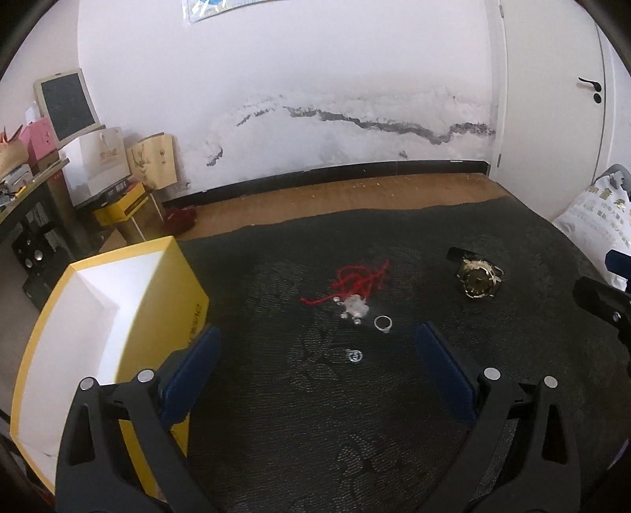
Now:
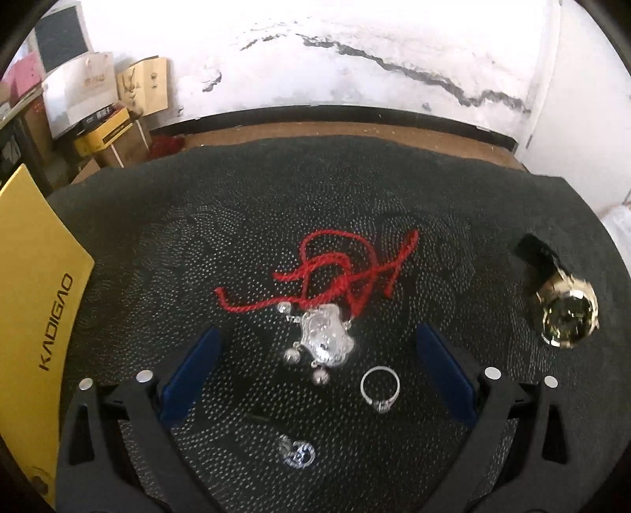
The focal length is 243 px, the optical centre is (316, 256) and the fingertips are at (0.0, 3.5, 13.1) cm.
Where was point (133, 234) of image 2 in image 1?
[233, 281]
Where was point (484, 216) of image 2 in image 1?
[431, 244]
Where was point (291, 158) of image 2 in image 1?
[319, 231]
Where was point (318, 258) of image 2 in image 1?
[346, 276]
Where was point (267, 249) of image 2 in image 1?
[322, 279]
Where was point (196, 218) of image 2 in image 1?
[276, 269]
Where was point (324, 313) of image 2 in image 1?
[354, 298]
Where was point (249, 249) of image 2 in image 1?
[313, 280]
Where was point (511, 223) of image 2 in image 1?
[449, 244]
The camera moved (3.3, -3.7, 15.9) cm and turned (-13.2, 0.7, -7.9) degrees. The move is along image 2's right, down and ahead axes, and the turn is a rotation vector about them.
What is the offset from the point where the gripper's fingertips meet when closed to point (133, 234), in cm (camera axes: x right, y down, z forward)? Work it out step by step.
In image 1: (233, 281)
Lens distortion: too large to triangulate
Depth by eye ≈ 15.5 cm
Right of the camera ≈ -14.9 cm
Down from the camera ≈ -1.8 cm
Offset = (right, down, depth) - fingertips = (-14.9, -1.8, 15.5) - (0.0, 3.5, 13.1) = (-14.9, -5.3, 2.4) cm
Would closing now pinch that exact spot? no
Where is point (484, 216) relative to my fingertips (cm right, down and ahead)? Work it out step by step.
In image 1: (431, 244)
Lens distortion: too large to triangulate
Depth by eye ≈ 16.2 cm
Right of the camera ≈ 13.8 cm
Down from the camera ≈ -3.3 cm
Offset = (right, down, depth) - fingertips = (13.8, -3.3, 16.2) - (0.0, 3.5, 13.1) = (13.8, -6.8, 3.1) cm
Would closing now pinch that exact spot? no
